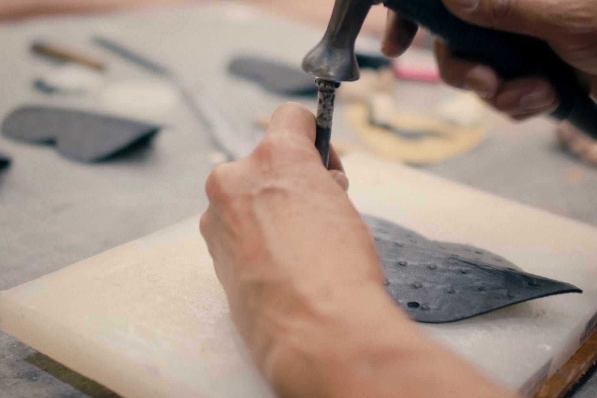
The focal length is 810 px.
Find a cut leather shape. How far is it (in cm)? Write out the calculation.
Location: (451, 277)
Edges: (379, 259), (579, 291)
Span in pixels = sqrt((579 - 379)^2 + (291 - 259)^2) = 203 px
Actual span ≈ 12.2 cm
Depth = focal length * actual span / span in pixels = 810 * 12.2 / 203 = 48.7 cm
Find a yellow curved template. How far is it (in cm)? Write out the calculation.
Location: (413, 146)
Edges: (351, 124), (476, 145)
Span in pixels = sqrt((476 - 351)^2 + (145 - 124)^2) = 127 px
Actual span ≈ 13.3 cm
Depth = focal length * actual span / span in pixels = 810 * 13.3 / 127 = 84.8 cm
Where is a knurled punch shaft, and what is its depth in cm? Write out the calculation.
Location: (324, 117)
Edges: (322, 164), (326, 80)
Span in pixels = sqrt((326 - 322)^2 + (164 - 80)^2) = 84 px
Actual span ≈ 4.9 cm
Depth = focal length * actual span / span in pixels = 810 * 4.9 / 84 = 47.3 cm
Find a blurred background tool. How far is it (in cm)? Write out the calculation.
Location: (192, 97)
Edges: (95, 36), (250, 150)
Span in pixels = sqrt((250 - 95)^2 + (150 - 36)^2) = 192 px
Actual span ≈ 20.2 cm
Depth = focal length * actual span / span in pixels = 810 * 20.2 / 192 = 85.2 cm
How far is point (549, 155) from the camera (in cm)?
83.7
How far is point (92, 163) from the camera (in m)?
0.732
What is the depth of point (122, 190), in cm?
69.1
